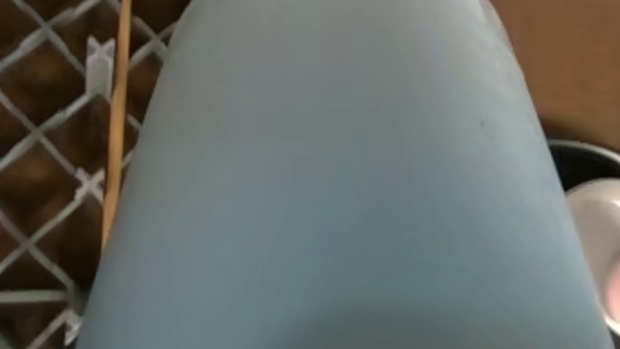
The distance between the lens and the surface at 217,176 is 7.0 centimetres.
The surface at 456,78 has a depth from the camera of 8.2 centimetres.
The Euclidean distance from the surface at 333,120 to the cup at pixel 333,194 measures 1.1 centimetres.
